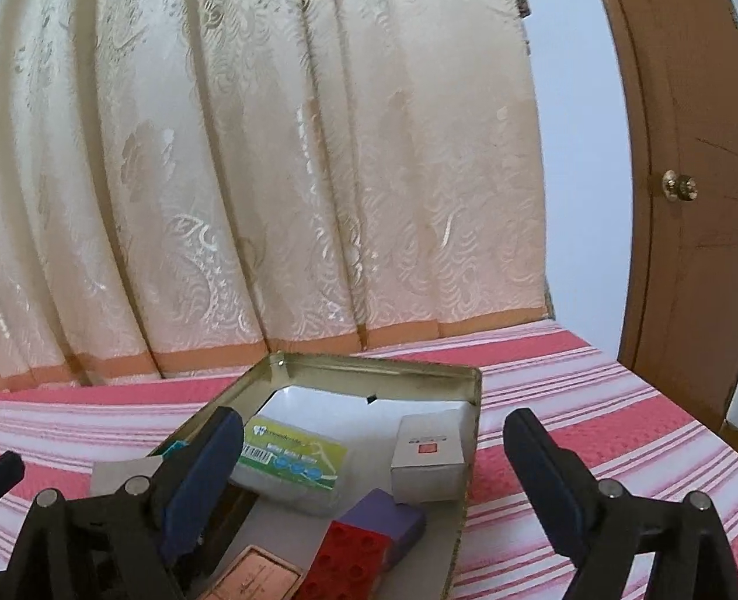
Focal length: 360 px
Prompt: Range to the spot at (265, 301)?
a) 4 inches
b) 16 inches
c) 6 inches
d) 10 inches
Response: b) 16 inches

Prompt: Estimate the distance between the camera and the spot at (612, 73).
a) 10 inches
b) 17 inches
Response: b) 17 inches

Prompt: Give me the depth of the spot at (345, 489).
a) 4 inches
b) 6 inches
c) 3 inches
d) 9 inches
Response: d) 9 inches

